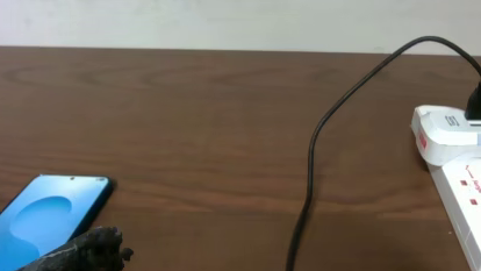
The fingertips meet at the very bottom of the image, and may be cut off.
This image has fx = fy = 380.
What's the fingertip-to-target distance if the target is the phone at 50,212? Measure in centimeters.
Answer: 29 centimeters
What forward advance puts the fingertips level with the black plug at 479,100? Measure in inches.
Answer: 9 inches
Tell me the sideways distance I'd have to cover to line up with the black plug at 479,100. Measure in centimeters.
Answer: Right by 16 centimeters
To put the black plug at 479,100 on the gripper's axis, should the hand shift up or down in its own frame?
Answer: Down
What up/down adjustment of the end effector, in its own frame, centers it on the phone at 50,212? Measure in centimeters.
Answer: Down by 12 centimeters
